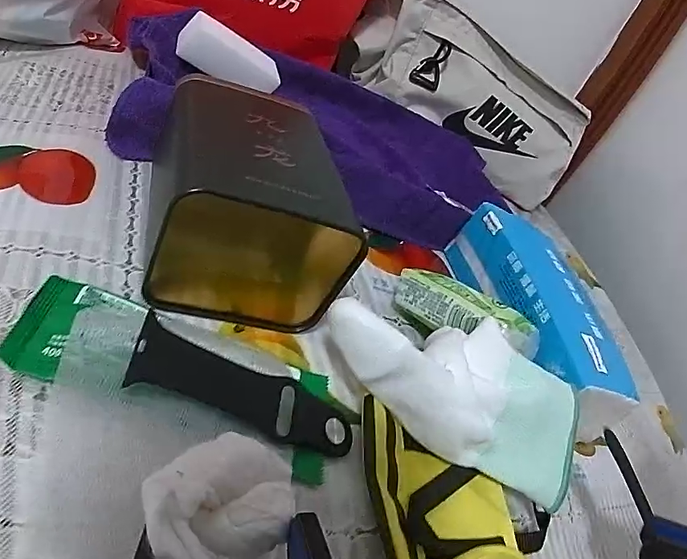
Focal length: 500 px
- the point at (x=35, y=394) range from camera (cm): 13.9
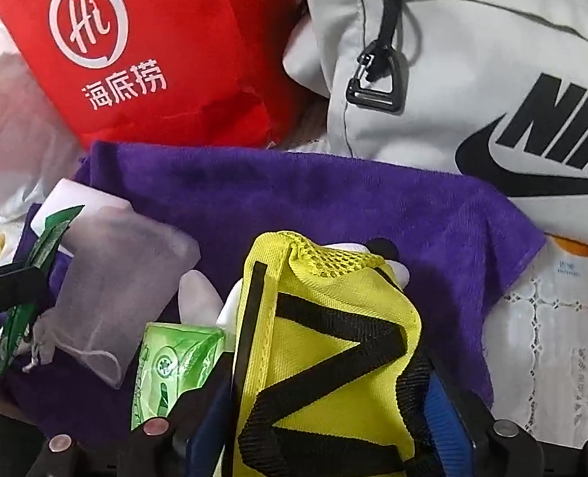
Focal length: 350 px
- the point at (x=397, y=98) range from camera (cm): 15.9
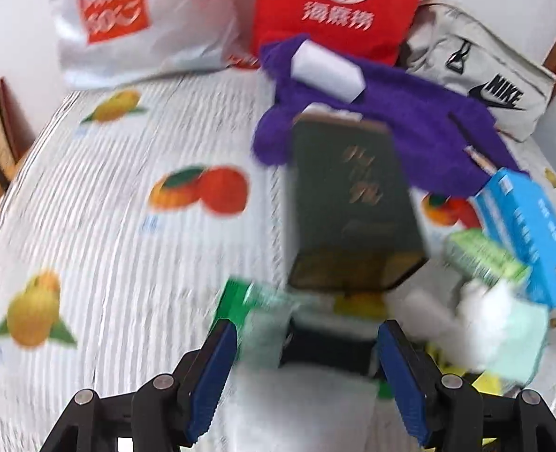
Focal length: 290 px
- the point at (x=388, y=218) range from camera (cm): 15.8
